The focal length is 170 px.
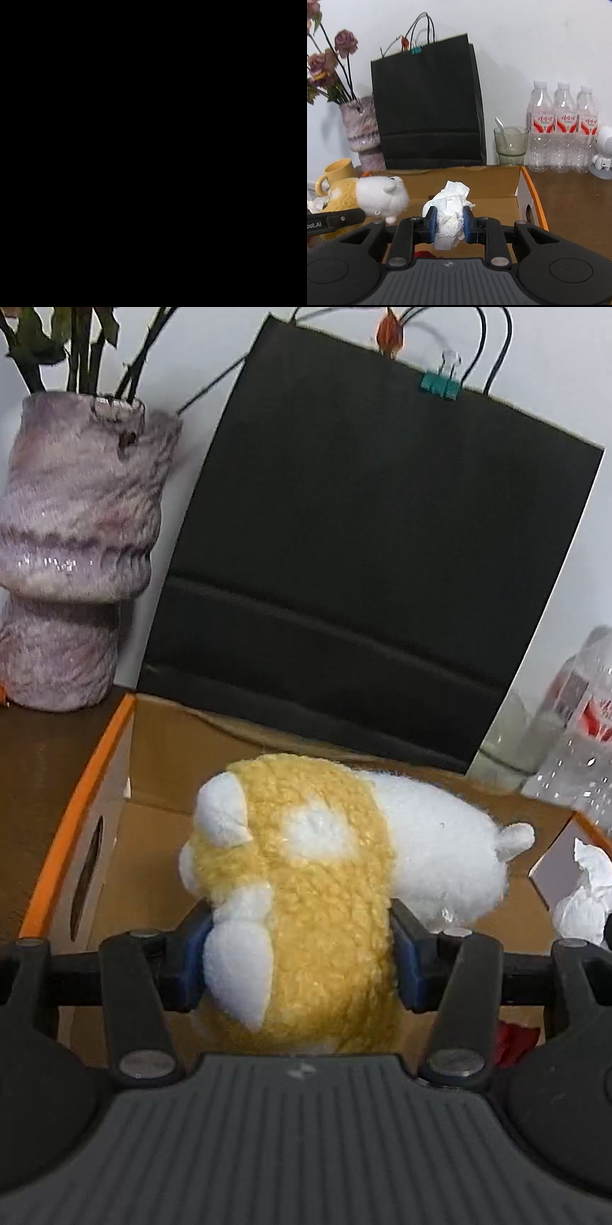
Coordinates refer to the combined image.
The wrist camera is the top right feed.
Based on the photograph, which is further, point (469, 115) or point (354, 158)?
point (354, 158)

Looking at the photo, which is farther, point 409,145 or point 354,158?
point 354,158

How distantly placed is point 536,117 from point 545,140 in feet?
0.191

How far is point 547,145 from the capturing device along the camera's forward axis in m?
0.389

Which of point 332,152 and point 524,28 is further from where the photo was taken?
point 332,152

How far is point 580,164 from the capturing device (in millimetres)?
396

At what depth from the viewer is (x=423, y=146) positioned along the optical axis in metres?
0.401

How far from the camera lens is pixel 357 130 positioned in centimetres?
41.6

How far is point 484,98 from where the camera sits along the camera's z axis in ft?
1.432

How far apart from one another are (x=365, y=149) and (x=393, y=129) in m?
0.119

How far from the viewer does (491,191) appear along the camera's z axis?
1.107 feet

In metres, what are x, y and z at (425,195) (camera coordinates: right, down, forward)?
(-0.073, 0.092, 0.364)

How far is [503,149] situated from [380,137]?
12.10 inches

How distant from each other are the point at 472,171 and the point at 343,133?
0.577 metres

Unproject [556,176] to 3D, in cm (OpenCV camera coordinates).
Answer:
(24.8, 5.5, 39.1)

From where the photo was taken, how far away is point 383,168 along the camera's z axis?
1.620ft

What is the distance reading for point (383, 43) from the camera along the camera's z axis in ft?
1.382
